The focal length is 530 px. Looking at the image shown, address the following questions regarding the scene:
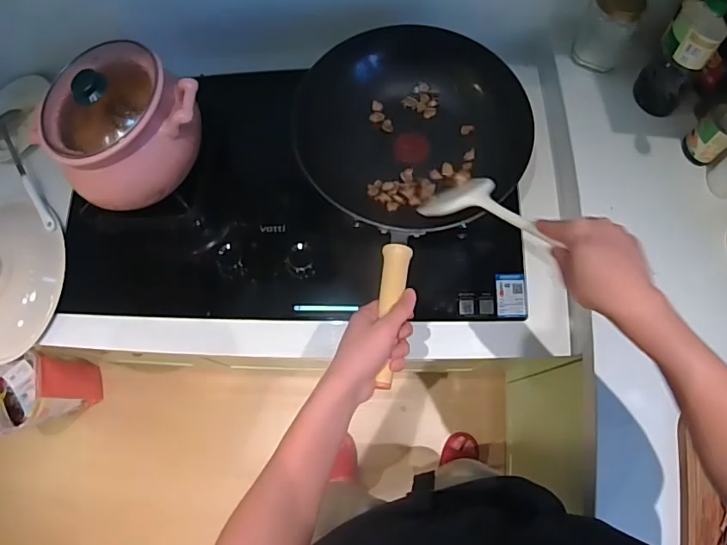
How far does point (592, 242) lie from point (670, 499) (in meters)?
0.444

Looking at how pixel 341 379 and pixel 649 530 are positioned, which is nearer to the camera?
pixel 341 379

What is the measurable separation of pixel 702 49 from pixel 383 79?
0.484 m

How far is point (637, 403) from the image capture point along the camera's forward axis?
25.49 inches

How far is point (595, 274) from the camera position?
42.2 centimetres

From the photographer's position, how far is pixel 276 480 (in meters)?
0.468

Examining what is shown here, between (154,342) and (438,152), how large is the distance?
1.723 feet

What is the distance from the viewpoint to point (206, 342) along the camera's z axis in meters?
0.792

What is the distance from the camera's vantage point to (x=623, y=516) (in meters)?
0.607

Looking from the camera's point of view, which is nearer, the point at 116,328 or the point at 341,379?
the point at 341,379

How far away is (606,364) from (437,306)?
259mm

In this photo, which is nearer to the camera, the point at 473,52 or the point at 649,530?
the point at 649,530

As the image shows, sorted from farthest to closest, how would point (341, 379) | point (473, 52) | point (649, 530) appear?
point (473, 52), point (649, 530), point (341, 379)

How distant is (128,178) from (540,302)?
0.614 meters

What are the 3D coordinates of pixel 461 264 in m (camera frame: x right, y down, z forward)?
(0.156, -0.013, 0.839)

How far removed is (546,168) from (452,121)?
191 millimetres

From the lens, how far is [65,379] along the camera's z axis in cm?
135.5

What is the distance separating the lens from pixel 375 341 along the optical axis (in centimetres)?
54.4

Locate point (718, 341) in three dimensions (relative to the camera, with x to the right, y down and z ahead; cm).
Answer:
(53.6, 10.3, 67.0)

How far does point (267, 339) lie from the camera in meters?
0.788

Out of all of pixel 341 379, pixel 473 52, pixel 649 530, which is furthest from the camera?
pixel 473 52

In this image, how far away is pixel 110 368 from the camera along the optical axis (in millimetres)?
1516

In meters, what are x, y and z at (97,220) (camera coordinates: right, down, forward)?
(-0.447, -0.088, 0.816)
